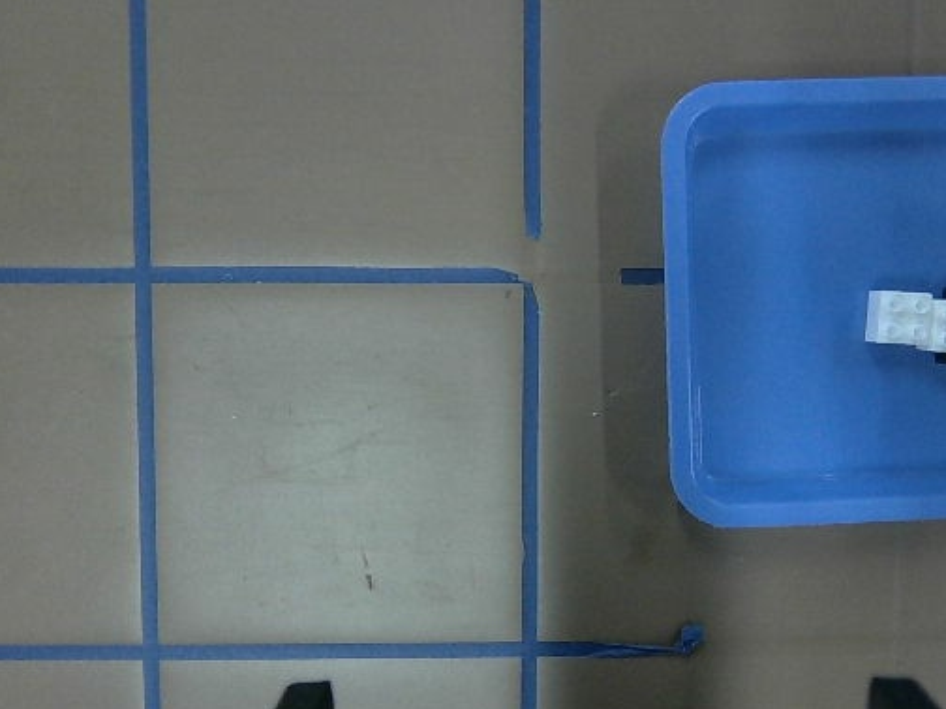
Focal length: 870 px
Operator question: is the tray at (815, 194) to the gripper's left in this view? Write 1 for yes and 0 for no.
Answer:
0
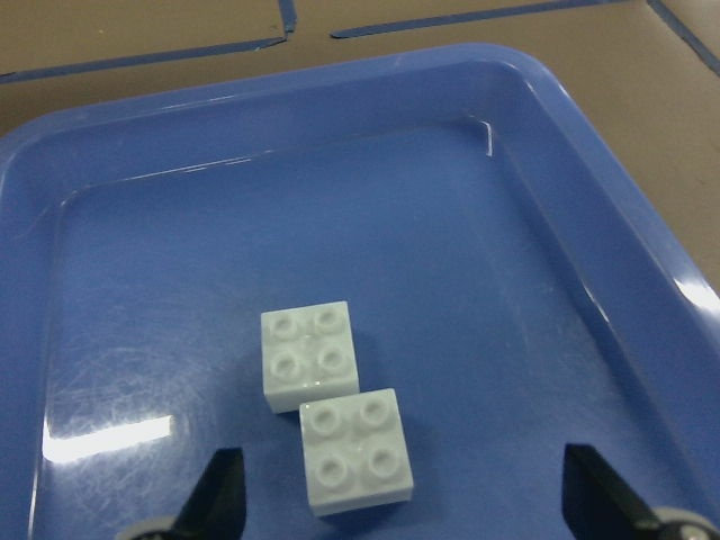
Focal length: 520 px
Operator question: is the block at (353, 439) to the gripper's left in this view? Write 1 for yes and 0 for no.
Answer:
1
